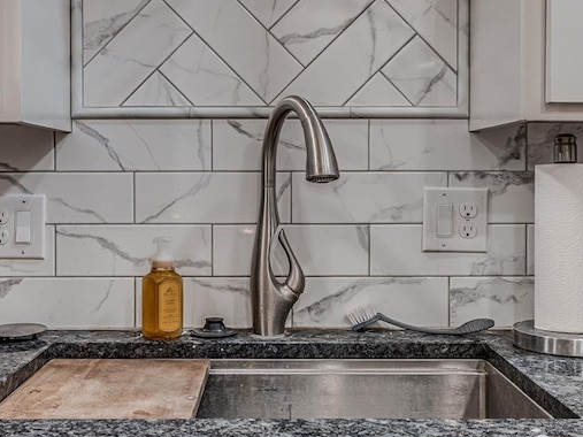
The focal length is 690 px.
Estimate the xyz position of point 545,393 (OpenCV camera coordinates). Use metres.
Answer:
(0.34, 0.24, 0.93)

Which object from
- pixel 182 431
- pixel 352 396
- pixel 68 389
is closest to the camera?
pixel 182 431

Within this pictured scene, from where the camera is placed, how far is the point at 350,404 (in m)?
1.22

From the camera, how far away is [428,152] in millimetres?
1325

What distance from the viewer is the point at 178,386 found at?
1025 millimetres

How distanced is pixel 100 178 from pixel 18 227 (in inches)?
7.1

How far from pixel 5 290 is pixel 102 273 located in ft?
0.62

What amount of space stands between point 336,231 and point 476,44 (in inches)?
17.2

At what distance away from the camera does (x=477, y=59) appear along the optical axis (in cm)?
128

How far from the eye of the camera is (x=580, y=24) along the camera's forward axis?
1052 millimetres

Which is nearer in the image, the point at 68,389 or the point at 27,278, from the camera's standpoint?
the point at 68,389

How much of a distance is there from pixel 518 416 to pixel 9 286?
93 centimetres

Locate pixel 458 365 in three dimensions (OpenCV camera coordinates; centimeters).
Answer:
(30, 26, 123)

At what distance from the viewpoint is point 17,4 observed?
104 cm

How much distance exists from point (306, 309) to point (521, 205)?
0.46m

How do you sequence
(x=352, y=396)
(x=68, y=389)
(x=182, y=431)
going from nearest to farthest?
(x=182, y=431), (x=68, y=389), (x=352, y=396)

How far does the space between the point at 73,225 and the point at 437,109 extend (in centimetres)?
73

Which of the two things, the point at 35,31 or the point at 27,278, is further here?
the point at 27,278

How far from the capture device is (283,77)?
1312mm

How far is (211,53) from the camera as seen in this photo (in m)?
1.31

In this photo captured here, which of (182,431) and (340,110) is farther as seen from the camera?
(340,110)

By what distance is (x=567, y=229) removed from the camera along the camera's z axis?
1125mm

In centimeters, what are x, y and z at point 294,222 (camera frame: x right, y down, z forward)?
(1, 1, 132)
